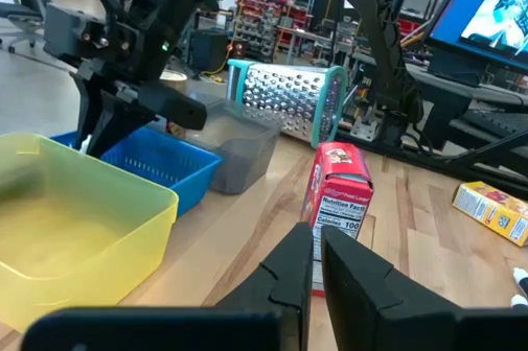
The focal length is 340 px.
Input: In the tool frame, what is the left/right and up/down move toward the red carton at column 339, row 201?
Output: Move 3.2 centimeters right and 5.6 centimeters down.
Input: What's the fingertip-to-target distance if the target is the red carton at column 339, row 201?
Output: It's 16.9 centimeters.
